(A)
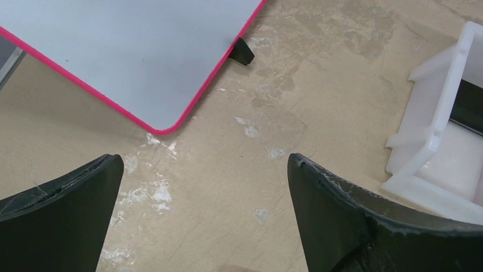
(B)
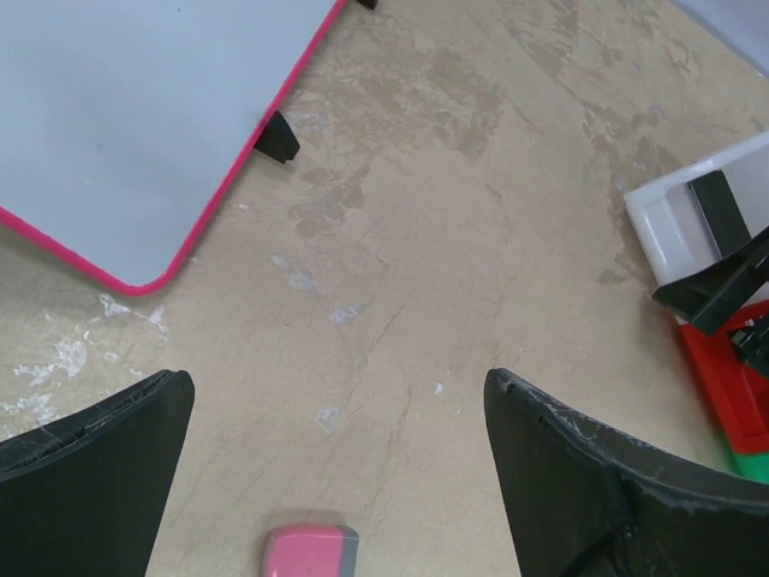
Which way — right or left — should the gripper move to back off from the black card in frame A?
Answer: Left
